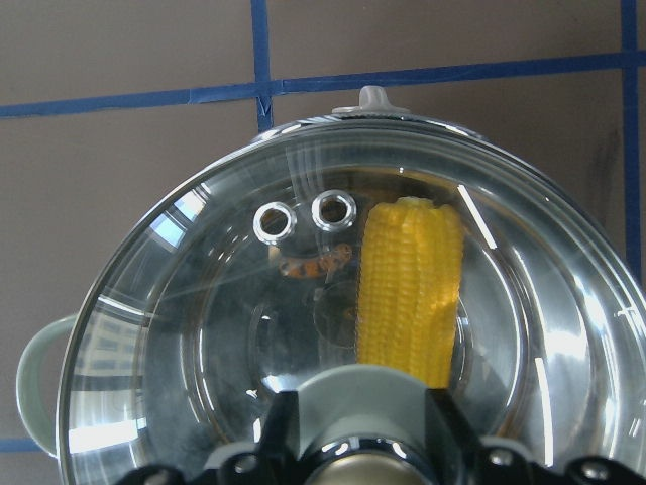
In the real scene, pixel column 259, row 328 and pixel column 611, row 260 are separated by 189mm, point to point.
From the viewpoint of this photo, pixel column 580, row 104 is 304mm away.
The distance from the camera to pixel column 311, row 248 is 269mm.
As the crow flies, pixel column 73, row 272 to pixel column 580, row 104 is 362mm.
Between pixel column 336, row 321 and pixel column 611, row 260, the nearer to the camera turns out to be pixel column 611, row 260.
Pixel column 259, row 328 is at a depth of 283mm.
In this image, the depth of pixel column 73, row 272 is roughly 326mm.
